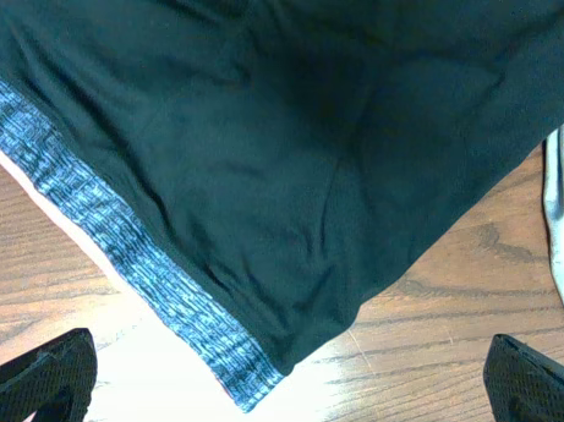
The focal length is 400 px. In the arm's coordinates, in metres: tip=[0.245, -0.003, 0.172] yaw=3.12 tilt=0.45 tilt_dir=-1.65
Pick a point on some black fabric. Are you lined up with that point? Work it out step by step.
Black fabric: at (300, 127)
Where the gripper would land: (284, 274)
Error right in the picture ≈ 0.011 m
Error up in the picture ≈ 0.102 m
Picture right, in the arm's axes = (cos(yaw), sin(yaw)) = (cos(3.12), sin(3.12)) = (-1.000, 0.022)
Picture up, in the arm's axes = (-sin(yaw), cos(yaw)) = (-0.022, -1.000)
Move = error right · picture right + error up · picture up = 0.011 · (-1.000, 0.022) + 0.102 · (-0.022, -1.000) = (-0.013, -0.102) m
New position = tip + move = (0.245, -0.003) + (-0.013, -0.102) = (0.232, -0.105) m
Distance to move = √((-0.013)² + (-0.102)²) = 0.103 m
Lined up (within 0.02 m)? 0.103 ≥ 0.02, so no
